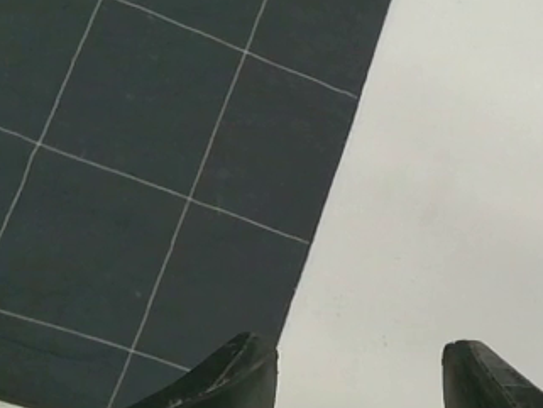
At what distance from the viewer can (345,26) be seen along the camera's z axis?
43.0 cm

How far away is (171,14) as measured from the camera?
419mm

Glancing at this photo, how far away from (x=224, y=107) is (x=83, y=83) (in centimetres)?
8.0

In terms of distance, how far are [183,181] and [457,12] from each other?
0.697 ft

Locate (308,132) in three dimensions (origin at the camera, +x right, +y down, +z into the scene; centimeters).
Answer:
(2.4, -4.3, 41.5)

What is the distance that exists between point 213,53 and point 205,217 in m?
0.10

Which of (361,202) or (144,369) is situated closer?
(144,369)

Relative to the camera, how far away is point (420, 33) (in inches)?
17.14

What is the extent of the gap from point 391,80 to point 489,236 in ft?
0.39

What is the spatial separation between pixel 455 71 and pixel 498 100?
3.4cm

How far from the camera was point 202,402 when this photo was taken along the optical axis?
0.320 feet

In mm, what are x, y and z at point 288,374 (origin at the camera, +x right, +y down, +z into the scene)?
(10, 101, 387)

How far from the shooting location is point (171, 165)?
0.40 metres

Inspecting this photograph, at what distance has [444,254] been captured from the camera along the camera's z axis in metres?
0.41

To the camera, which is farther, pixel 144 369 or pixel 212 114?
pixel 212 114

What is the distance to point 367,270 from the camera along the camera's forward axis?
1.323ft

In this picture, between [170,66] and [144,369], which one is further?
[170,66]

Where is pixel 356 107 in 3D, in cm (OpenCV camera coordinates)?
(5.4, -6.0, 42.1)

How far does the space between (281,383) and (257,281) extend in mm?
61

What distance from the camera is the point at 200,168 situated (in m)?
0.40

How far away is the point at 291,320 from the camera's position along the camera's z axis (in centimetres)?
39.2
